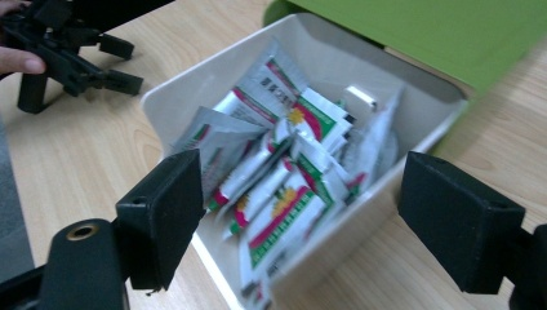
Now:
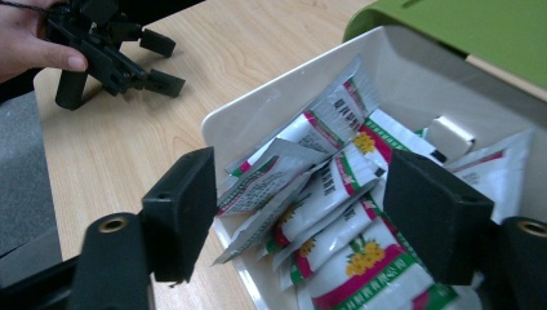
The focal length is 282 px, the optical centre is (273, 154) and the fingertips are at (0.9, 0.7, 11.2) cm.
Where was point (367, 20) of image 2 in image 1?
[281, 9]
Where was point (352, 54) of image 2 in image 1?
[272, 39]
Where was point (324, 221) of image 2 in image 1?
[254, 178]
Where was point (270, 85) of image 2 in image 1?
[201, 67]
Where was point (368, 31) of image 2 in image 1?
[282, 18]
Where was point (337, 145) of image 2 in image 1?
[271, 119]
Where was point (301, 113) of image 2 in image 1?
[230, 89]
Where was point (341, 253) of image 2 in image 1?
[269, 203]
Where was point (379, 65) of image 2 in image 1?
[299, 48]
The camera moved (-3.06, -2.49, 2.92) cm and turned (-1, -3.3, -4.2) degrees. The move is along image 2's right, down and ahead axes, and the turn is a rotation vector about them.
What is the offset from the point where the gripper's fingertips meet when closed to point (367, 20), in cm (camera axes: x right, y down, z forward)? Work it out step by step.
Match in image 1: (281, 9)
Lens distortion: small
Without the rotation = (281, 9) rotated by (1, 3.3, 4.2) degrees = (308, 4)
Disparity in x = 308 - 367 = -59 px
Pixels from centre = 308 - 273 = 35 px
Depth = (focal length * move right - pixels from centre * move ahead) / disparity = (282 * (-3.06) - 35 * 2.92) / (-59) = (-862.92 - 102.2) / (-59) = -965.12 / (-59) = 16.4 cm
Right of the camera = (x - centre x) * depth / focal length = (367 - 273) * 16.4 / 282 = 5.5 cm
Down from the camera = (y - centre y) * depth / focal length = (20 - 154) * 16.4 / 282 = -7.8 cm
Offset = (right, down, depth) - fingertips = (5.5, -7.8, 16.4) - (0.9, 0.7, 11.2) = (4.6, -8.5, 5.2) cm
Would closing now pinch that exact spot? no
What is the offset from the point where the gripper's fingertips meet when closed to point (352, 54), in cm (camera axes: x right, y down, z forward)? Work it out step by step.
Match in image 1: (272, 39)
Lens distortion: small
Without the rotation = (272, 39) rotated by (1, 3.3, 4.2) degrees = (297, 34)
Disparity in x = 297 - 352 = -55 px
Pixels from centre = 297 - 273 = 24 px
Depth = (focal length * move right - pixels from centre * move ahead) / disparity = (282 * (-3.06) - 24 * 2.92) / (-55) = (-862.92 - 70.08) / (-55) = -933 / (-55) = 17.0 cm
Right of the camera = (x - centre x) * depth / focal length = (352 - 273) * 17.0 / 282 = 4.8 cm
Down from the camera = (y - centre y) * depth / focal length = (54 - 154) * 17.0 / 282 = -6.0 cm
Offset = (right, down, depth) - fingertips = (4.8, -6.0, 17.0) - (0.9, 0.7, 11.2) = (3.9, -6.7, 5.8) cm
Would closing now pinch that exact spot? no
